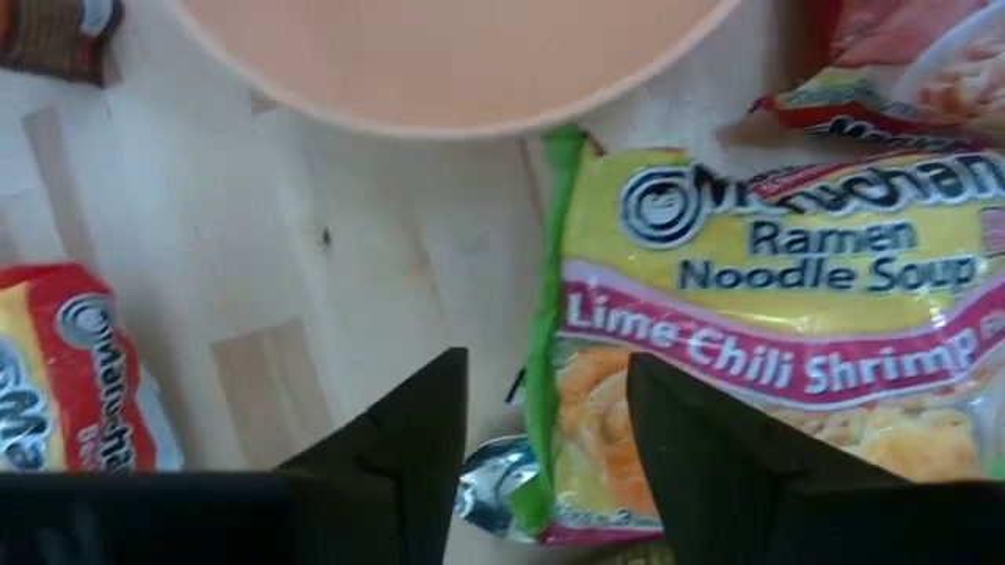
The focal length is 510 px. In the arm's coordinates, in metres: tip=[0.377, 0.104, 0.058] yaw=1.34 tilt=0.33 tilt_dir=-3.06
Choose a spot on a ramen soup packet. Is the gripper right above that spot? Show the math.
Ramen soup packet: pixel (804, 280)
Where the gripper would land: (551, 348)
Offset right in the image ≈ 0.060 m
Offset up in the image ≈ 0.019 m
Image right, in the arm's axes = (cos(yaw), sin(yaw)) = (cos(1.34), sin(1.34)) = (0.229, 0.973)
Image up, in the arm's axes = (-sin(yaw), cos(yaw)) = (-0.973, 0.229)
Move = offset right · image right + offset up · image up = 0.060 · (0.229, 0.973) + 0.019 · (-0.973, 0.229) = (-0.005, 0.063) m
Goal = tip + move = (0.377, 0.104) + (-0.005, 0.063) = (0.372, 0.167) m
Length of the move = √((-0.005)² + 0.063²) = 0.063 m
Lined up (within 0.02 m)? 0.063 ≥ 0.02, so no
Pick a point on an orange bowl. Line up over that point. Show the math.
Orange bowl: pixel (431, 69)
Where the gripper would land: (551, 348)
Offset right in the image ≈ -0.039 m
Offset up in the image ≈ 0.082 m
Image right, in the arm's axes = (cos(yaw), sin(yaw)) = (cos(1.34), sin(1.34)) = (0.229, 0.973)
Image up, in the arm's axes = (-sin(yaw), cos(yaw)) = (-0.973, 0.229)
Move = offset right · image right + offset up · image up = -0.039 · (0.229, 0.973) + 0.082 · (-0.973, 0.229) = (-0.089, -0.019) m
Goal = tip + move = (0.377, 0.104) + (-0.089, -0.019) = (0.288, 0.085) m
Length of the move = √((-0.089)² + (-0.019)²) = 0.091 m
Lined up before moving (within 0.02 m)? 0.091 ≥ 0.02, so no
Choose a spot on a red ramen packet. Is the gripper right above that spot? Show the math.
Red ramen packet: pixel (82, 413)
Where the gripper would land: (551, 348)
Offset right in the image ≈ -0.137 m
Offset up in the image ≈ -0.023 m
Image right, in the arm's axes = (cos(yaw), sin(yaw)) = (cos(1.34), sin(1.34)) = (0.229, 0.973)
Image up, in the arm's axes = (-sin(yaw), cos(yaw)) = (-0.973, 0.229)
Move = offset right · image right + offset up · image up = -0.137 · (0.229, 0.973) + (-0.023) · (-0.973, 0.229) = (-0.009, -0.139) m
Goal = tip + move = (0.377, 0.104) + (-0.009, -0.139) = (0.368, -0.035) m
Length of the move = √((-0.009)² + (-0.139)²) = 0.139 m
Lined up (within 0.02 m)? 0.139 ≥ 0.02, so no
